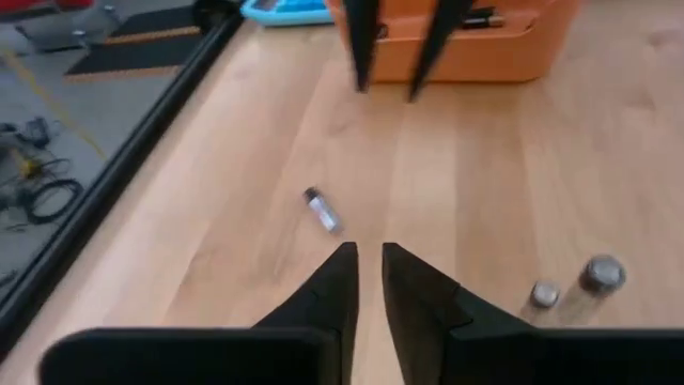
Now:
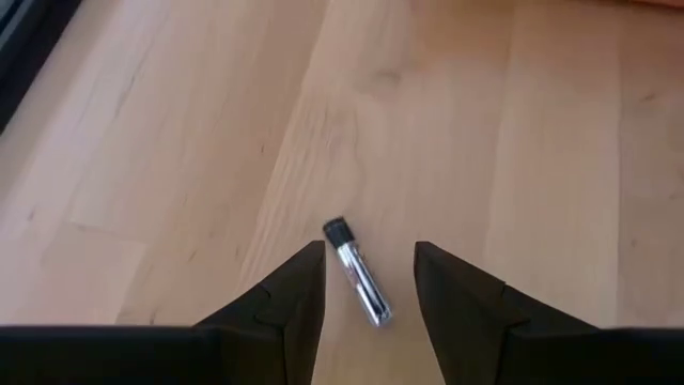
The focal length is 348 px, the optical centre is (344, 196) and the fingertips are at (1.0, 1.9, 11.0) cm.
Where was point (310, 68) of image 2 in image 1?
[301, 127]
